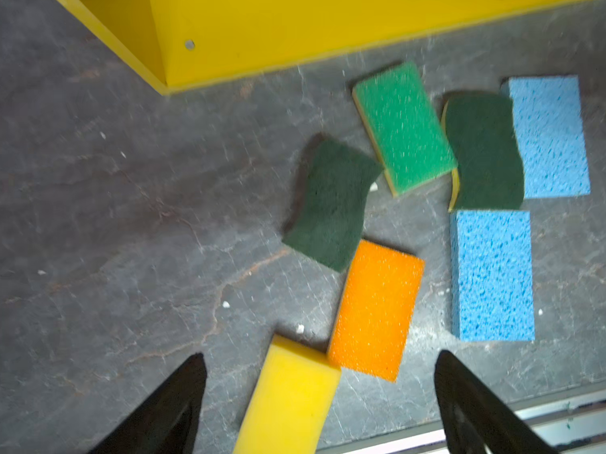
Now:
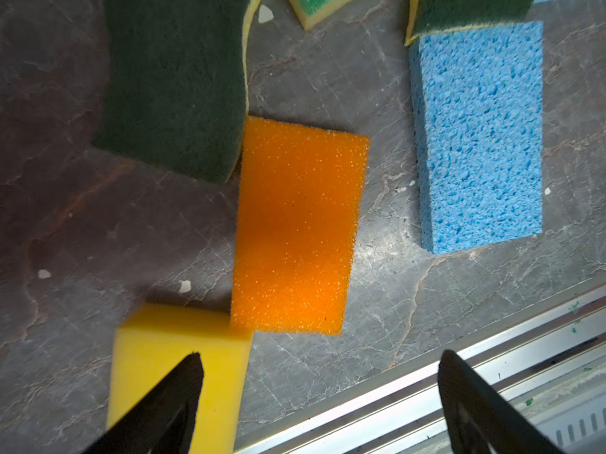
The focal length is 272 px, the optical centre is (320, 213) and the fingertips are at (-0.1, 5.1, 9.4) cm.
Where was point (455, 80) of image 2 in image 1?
[477, 236]
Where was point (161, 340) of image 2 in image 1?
[291, 357]
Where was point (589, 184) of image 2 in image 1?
[571, 312]
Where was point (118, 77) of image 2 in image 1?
[303, 213]
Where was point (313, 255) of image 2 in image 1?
[384, 324]
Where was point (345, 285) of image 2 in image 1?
[402, 348]
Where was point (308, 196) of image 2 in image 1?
[386, 288]
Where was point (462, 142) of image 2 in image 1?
[480, 272]
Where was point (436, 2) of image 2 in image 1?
[467, 198]
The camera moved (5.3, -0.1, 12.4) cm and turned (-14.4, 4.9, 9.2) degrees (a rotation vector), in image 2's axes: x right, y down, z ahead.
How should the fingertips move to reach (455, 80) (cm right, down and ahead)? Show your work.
Match in image 1: (477, 236)
Lens distortion: small, but non-square pixels can throw off triangulation
Depth by eye ≈ 15.4 cm
Right of the camera ≈ 7.7 cm
Down from the camera ≈ -7.1 cm
Offset = (right, down, depth) − fingertips = (7.7, -7.1, 15.4) − (-0.1, 5.1, 9.4) = (7.8, -12.2, 6.0) cm
Would closing now pinch that exact spot? no
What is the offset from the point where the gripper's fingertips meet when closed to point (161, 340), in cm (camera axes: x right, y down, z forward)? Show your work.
Match in image 1: (291, 357)
Lens distortion: small
Without the rotation = (291, 357) rotated by (14.4, -4.9, -9.2) degrees = (287, 284)
Disparity in x = 287 − 161 = 126 px
Pixels from centre = 287 − 320 = -33 px
Depth = (focal length × move right − pixels from centre × move ahead) ÷ disparity = (272 × 5.3 − (-33) × 12.4) ÷ 126 = (1441.6 − (-409.2)) ÷ 126 = 1850.8 ÷ 126 = 14.7 cm
Right of the camera ≈ -8.6 cm
Down from the camera ≈ 6.4 cm
Offset = (right, down, depth) − fingertips = (-8.6, 6.4, 14.7) − (-0.1, 5.1, 9.4) = (-8.5, 1.3, 5.3) cm
Would closing now pinch that exact spot? no
